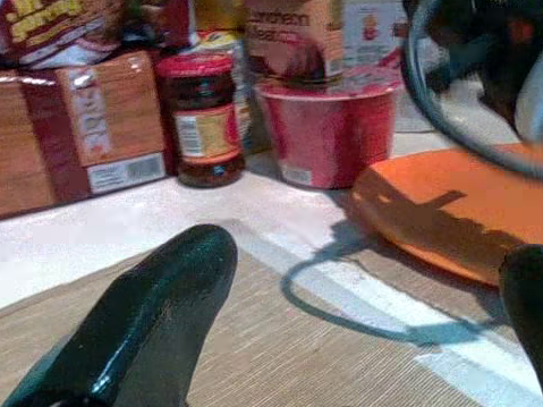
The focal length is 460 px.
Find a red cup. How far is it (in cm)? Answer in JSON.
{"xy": [330, 130], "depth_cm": 36.3}
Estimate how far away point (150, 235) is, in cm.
33.0
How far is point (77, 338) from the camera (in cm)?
6.3
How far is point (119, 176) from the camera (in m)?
0.387
